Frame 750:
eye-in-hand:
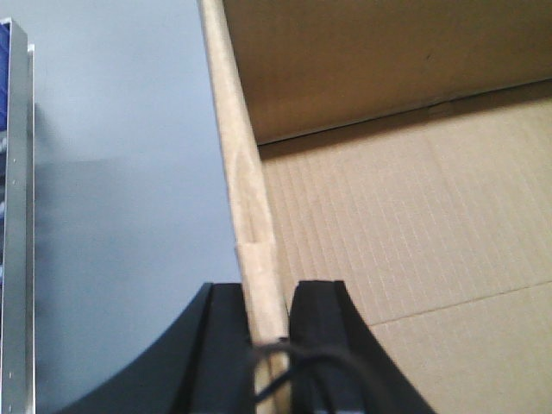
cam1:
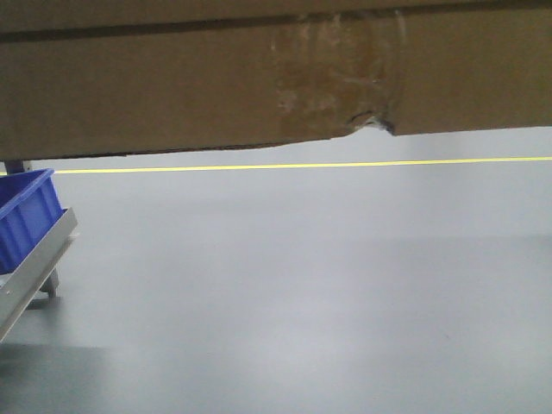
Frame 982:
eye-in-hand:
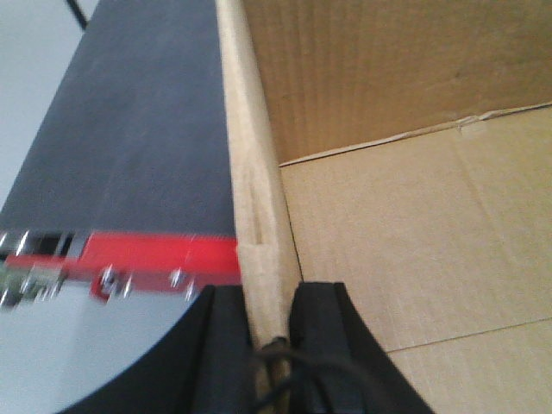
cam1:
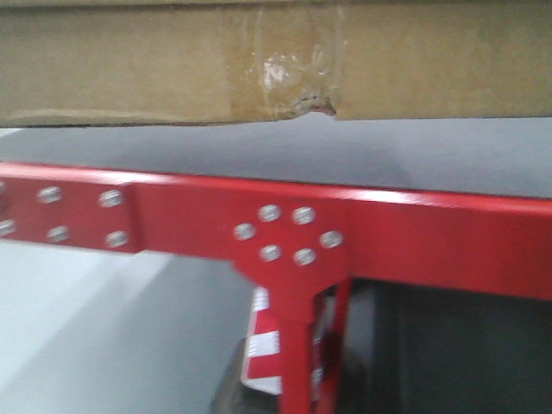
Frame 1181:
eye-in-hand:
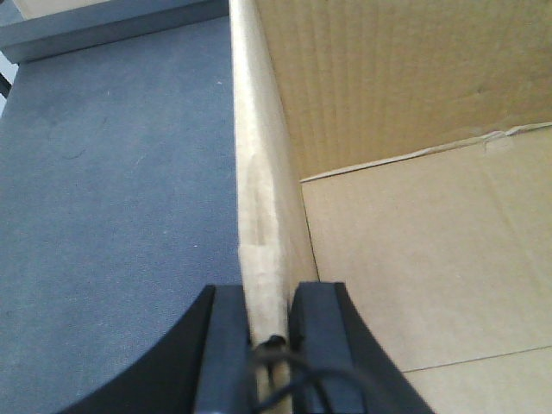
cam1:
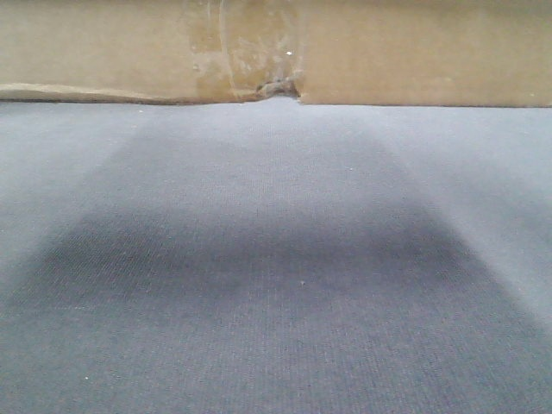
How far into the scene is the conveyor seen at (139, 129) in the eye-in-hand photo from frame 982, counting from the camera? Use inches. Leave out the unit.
23.9
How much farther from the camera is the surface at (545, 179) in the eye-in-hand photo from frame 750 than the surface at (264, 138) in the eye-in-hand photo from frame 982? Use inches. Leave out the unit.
7.5
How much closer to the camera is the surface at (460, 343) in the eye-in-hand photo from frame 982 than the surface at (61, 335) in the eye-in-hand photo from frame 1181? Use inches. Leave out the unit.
9.0
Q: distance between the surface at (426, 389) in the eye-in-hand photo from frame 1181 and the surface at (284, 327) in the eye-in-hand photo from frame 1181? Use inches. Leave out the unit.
8.1
